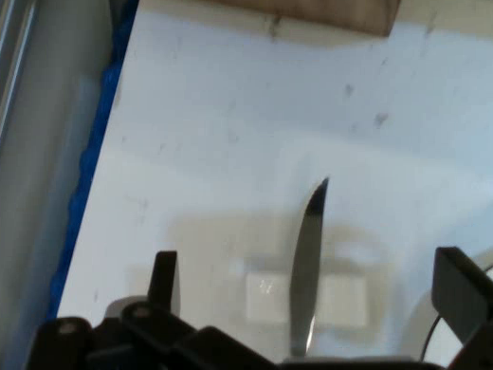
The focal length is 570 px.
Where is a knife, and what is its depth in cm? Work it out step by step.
Position in the image: (306, 261)
Opposite edges: (293, 266), (319, 268)
Span in pixels = √((319 − 293)² + (268 − 266)²) = 26 px
True span ≈ 1.6 cm
Distance from the camera = focal length × true span ÷ span in pixels = 570 × 1.6 ÷ 26 = 35.1 cm
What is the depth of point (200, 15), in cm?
40.7
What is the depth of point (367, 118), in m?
0.37
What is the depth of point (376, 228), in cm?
36.2
